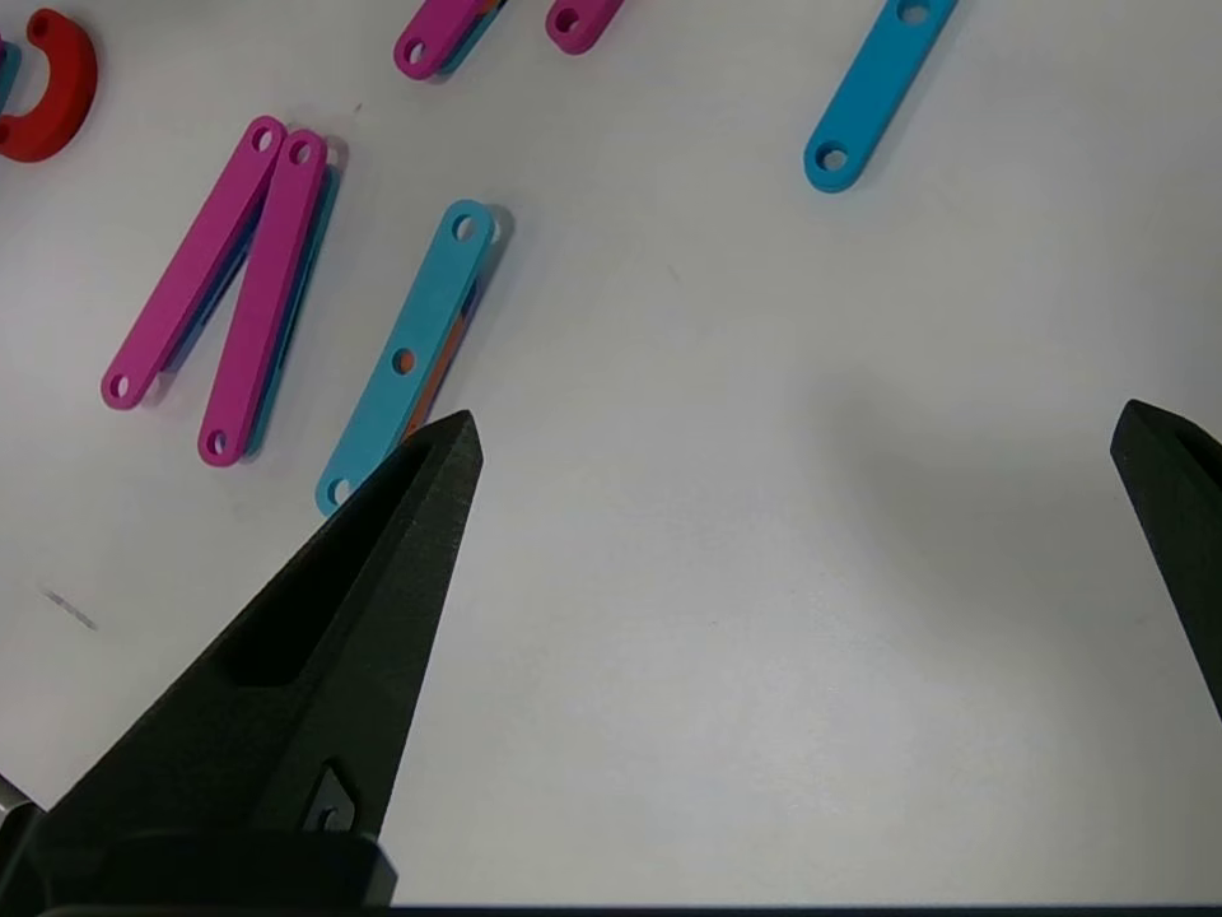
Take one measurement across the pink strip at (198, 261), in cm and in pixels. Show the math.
Real size ≈ 13.0 cm
Opposite edges: (114, 408), (279, 121)
Apparent size = sqrt((279 - 114)^2 + (408 - 121)^2) = 331 px
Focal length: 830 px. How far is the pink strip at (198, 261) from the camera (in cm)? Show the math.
Depth = focal length * real size / apparent size = 830 * 13.0 / 331 = 32.6 cm
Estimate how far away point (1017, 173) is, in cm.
24.2
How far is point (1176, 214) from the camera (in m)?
0.228
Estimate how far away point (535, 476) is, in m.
0.276
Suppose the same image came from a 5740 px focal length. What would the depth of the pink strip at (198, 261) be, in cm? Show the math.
Depth = focal length * real size / apparent size = 5740 * 13.0 / 331 = 225.4 cm
